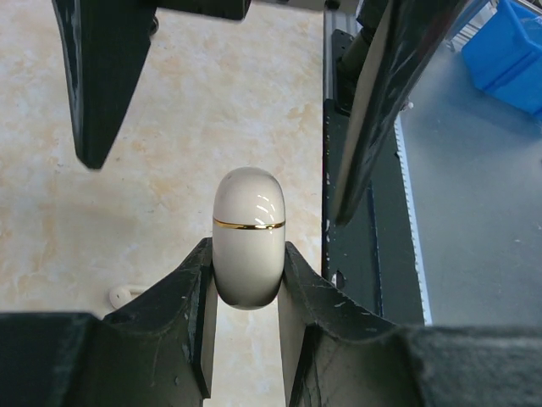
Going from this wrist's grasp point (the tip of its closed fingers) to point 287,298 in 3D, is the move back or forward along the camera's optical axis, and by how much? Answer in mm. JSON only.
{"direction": "back", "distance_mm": 47}

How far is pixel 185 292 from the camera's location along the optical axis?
0.089 m

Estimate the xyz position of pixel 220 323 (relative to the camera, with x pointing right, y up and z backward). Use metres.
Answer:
(-0.043, -0.100, -0.304)

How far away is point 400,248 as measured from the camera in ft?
1.417

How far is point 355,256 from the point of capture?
401 mm

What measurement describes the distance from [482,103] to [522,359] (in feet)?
2.685

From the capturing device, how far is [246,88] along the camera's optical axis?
466 mm

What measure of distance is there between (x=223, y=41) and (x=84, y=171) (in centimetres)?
27.9

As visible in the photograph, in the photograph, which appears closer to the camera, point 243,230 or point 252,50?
point 243,230

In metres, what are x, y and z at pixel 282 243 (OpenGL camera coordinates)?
(0.003, -0.012, -0.110)

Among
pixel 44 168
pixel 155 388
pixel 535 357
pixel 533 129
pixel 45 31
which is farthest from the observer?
pixel 533 129

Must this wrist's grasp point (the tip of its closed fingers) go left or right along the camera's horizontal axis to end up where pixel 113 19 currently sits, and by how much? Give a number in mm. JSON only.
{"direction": "left", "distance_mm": 41}

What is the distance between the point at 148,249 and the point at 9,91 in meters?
0.199

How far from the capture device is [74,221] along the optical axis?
0.291 metres

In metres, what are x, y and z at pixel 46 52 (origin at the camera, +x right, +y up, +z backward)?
(-0.232, 0.155, -0.359)

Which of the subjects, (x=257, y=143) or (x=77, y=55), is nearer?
(x=77, y=55)

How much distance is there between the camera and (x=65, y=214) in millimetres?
290

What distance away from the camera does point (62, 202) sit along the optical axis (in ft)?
0.963

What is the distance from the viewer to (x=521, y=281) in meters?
0.499

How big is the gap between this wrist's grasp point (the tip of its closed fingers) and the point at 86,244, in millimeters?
196

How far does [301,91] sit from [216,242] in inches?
17.37

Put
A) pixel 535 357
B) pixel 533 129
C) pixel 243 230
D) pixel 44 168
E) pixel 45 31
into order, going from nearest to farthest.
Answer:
1. pixel 535 357
2. pixel 243 230
3. pixel 44 168
4. pixel 45 31
5. pixel 533 129

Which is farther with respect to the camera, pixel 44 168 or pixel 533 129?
pixel 533 129

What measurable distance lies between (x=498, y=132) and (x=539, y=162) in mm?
96

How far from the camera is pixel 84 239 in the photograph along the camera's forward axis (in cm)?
28.7

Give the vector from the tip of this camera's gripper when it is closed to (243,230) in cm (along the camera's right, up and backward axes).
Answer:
(0.3, 1.2, 4.8)

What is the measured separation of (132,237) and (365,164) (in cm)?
24.9
